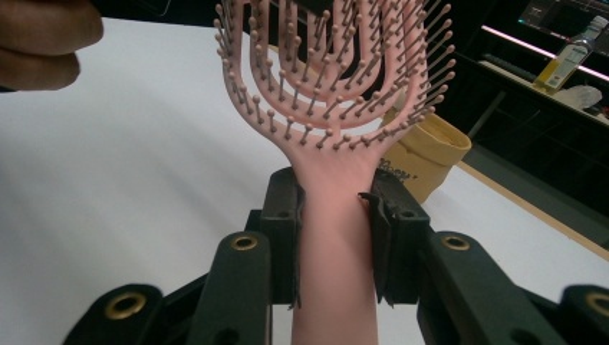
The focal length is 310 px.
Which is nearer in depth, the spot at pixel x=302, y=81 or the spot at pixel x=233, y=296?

spot at pixel x=233, y=296

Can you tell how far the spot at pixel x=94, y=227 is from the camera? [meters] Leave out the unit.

0.167

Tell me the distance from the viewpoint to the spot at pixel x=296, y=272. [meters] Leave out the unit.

0.078

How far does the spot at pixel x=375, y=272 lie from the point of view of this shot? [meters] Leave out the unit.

0.084

